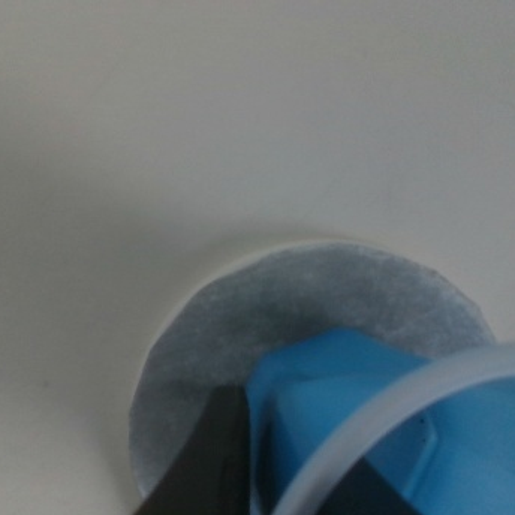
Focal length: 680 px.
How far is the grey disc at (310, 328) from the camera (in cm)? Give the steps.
Actual size ≈ 7.3 cm
Edge pixels: (130, 407), (437, 273)
Size in the image = √((437 - 130)² + (407 - 273)²) = 335 px
Distance = focal length × actual size / size in the image = 680 × 7.3 / 335 = 14.8 cm
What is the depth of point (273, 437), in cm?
11.3
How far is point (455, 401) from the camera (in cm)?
15.3
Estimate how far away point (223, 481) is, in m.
0.09
